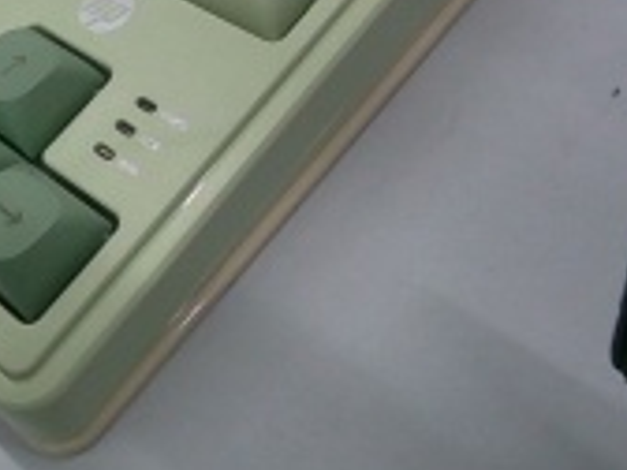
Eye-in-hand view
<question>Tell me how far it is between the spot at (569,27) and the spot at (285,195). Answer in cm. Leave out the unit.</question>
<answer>6</answer>
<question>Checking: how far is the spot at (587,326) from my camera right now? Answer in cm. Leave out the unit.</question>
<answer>13</answer>
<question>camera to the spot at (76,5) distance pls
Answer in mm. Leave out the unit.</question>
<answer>132</answer>
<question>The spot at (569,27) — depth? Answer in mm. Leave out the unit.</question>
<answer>158</answer>
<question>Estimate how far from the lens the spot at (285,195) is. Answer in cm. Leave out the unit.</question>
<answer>14</answer>
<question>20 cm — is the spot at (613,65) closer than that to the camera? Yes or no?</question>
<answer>yes</answer>
